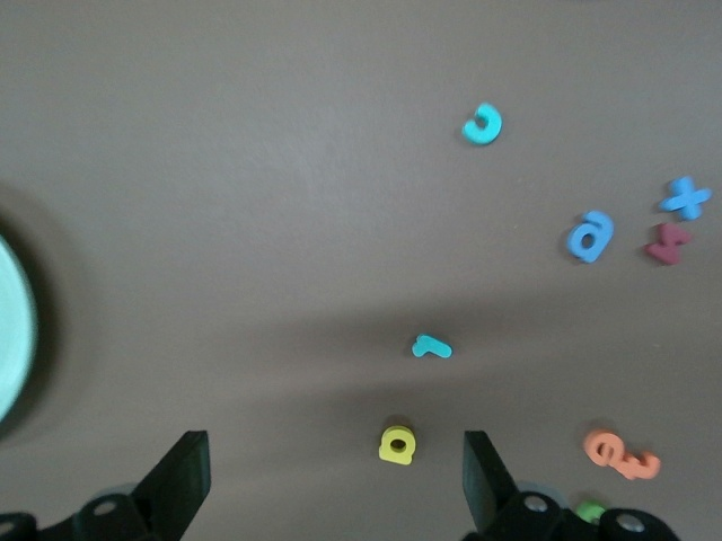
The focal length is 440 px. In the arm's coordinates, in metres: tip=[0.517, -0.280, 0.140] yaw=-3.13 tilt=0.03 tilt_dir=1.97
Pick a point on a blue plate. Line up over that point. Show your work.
Blue plate: at (18, 321)
Going straight down, the gripper lands at: (347, 339)
Gap right in the picture ~ -0.216 m
Gap up in the picture ~ 0.022 m
Picture right, in the arm's axes = (cos(yaw), sin(yaw)) = (cos(-3.13), sin(-3.13)) = (-1.000, -0.012)
Picture up, in the arm's axes = (-sin(yaw), cos(yaw)) = (0.012, -1.000)
Move = gap right * picture right + gap up * picture up = -0.216 * (-1.000, -0.012) + 0.022 * (0.012, -1.000) = (0.216, -0.019) m
New position = tip + move = (0.517, -0.280) + (0.216, -0.019) = (0.733, -0.299) m
Distance to move = sqrt(0.216**2 + (-0.019)**2) = 0.217 m
Lined up already (within 0.02 m)? 0.217 >= 0.02, so no
